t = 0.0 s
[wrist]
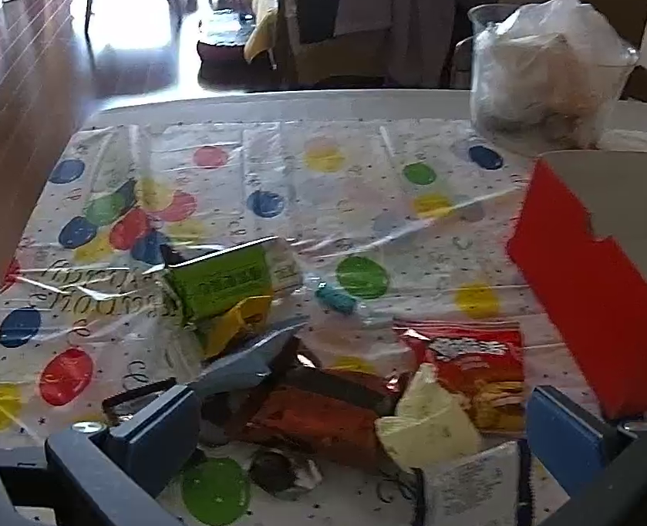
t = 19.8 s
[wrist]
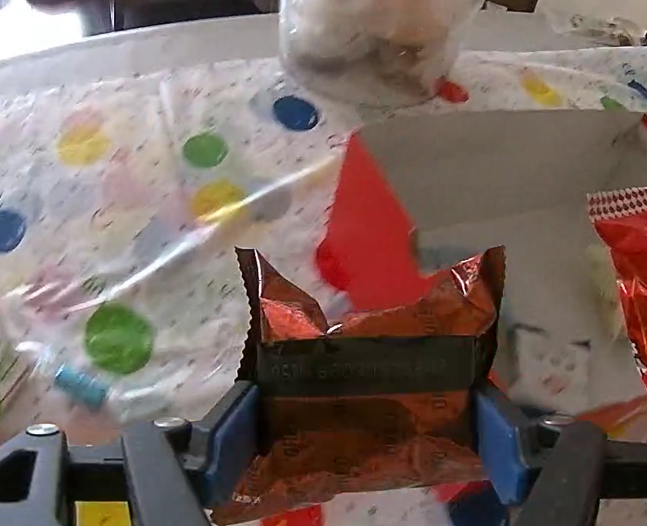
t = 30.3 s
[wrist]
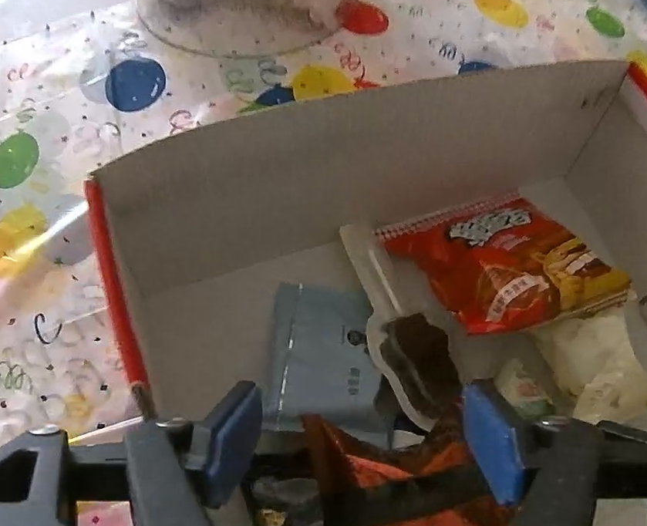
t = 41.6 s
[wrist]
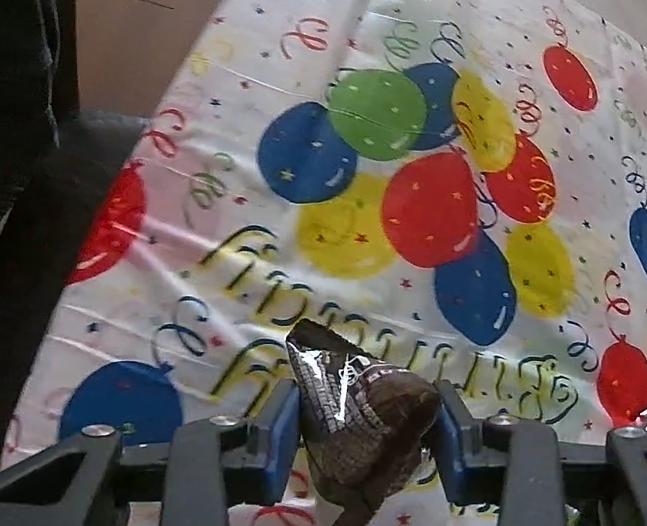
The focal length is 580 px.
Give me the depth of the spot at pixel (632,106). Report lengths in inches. 12.3 inches.
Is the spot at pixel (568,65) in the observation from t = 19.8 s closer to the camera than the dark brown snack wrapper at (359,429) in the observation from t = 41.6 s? Nope.
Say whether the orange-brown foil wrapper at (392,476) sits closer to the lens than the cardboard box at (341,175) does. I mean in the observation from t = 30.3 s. Yep.
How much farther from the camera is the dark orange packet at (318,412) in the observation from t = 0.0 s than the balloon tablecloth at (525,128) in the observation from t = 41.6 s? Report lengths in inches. 2.9 inches.
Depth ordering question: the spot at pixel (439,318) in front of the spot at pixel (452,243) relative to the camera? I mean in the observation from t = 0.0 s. Yep.
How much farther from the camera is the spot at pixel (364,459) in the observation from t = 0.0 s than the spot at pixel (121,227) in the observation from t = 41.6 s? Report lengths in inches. 5.6 inches.
